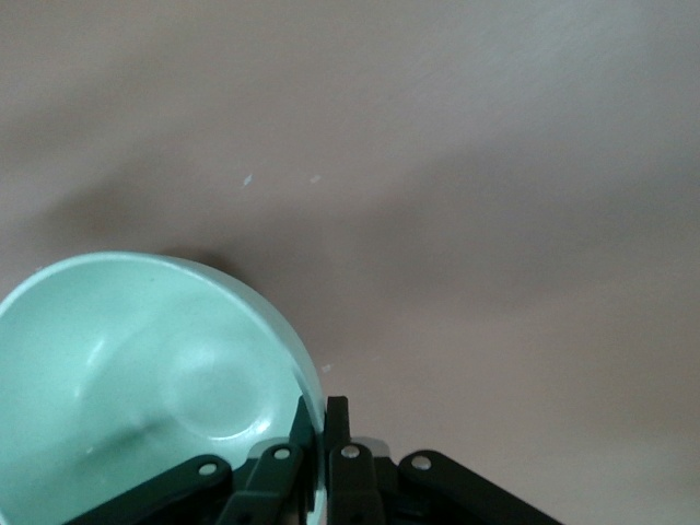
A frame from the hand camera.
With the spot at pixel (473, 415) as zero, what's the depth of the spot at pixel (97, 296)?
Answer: -227 mm
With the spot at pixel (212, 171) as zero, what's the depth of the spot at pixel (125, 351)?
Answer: -167 mm
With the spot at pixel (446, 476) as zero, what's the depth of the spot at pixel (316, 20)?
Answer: 212 mm
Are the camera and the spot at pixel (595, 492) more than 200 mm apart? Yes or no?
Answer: yes
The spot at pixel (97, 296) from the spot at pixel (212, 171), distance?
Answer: 211 mm
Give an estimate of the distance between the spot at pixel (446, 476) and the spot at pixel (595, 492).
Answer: 393 mm
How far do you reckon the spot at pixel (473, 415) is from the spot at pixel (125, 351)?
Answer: 314 mm
